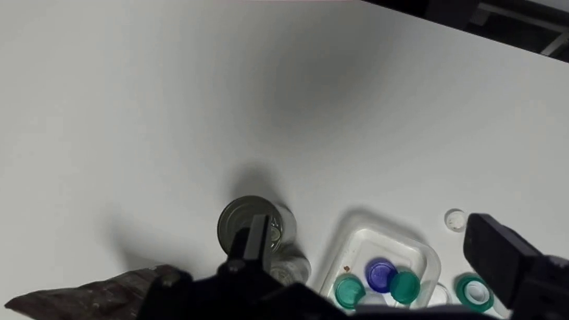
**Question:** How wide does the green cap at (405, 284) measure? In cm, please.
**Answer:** It's about 3.8 cm across.

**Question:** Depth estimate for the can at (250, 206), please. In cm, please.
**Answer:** About 39.0 cm from the camera.

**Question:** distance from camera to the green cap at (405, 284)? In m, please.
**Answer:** 0.447 m or so.

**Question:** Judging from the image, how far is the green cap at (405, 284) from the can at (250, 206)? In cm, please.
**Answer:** Straight line: 22.0 cm.

